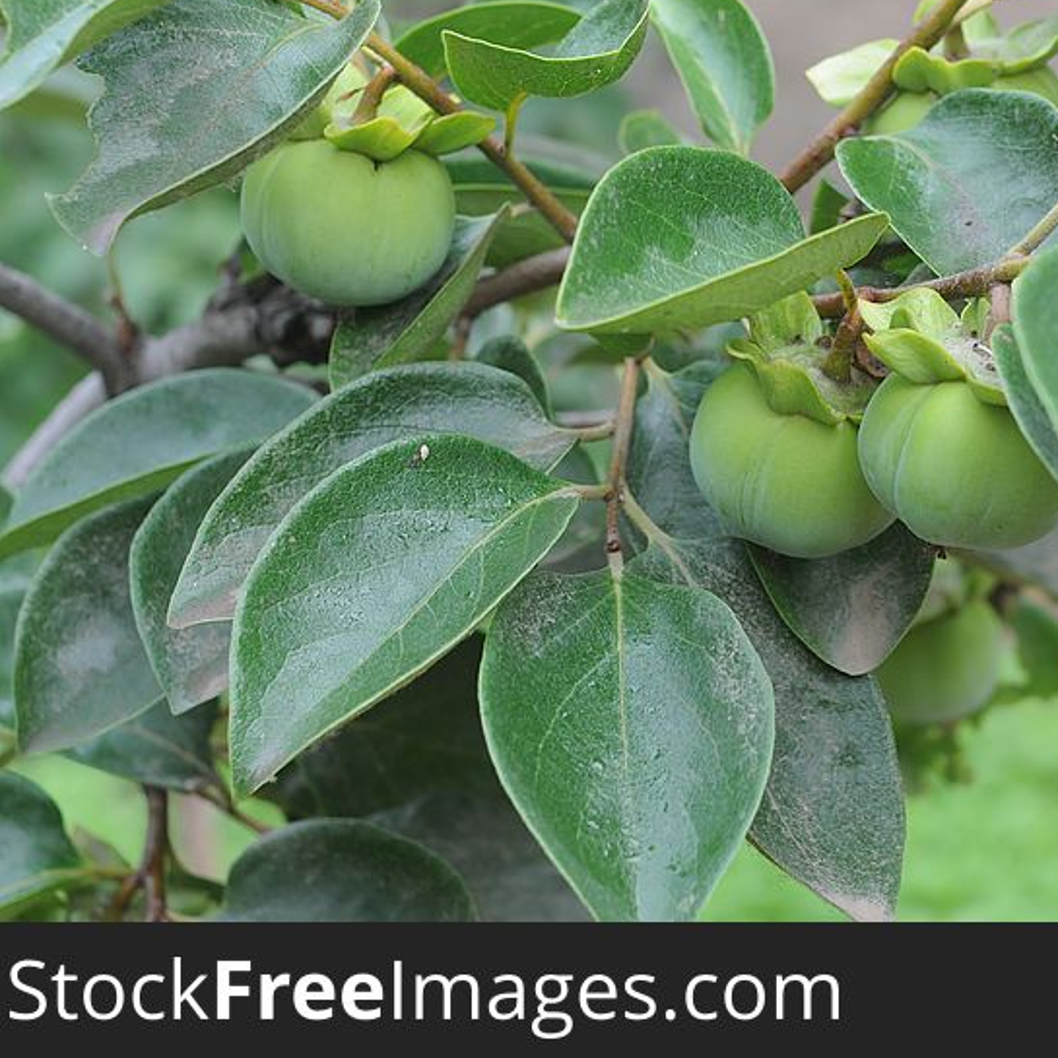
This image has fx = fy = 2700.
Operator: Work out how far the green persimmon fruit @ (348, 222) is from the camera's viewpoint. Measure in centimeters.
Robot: approximately 55.7 centimeters
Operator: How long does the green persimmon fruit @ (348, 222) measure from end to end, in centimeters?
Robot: approximately 4.4 centimeters
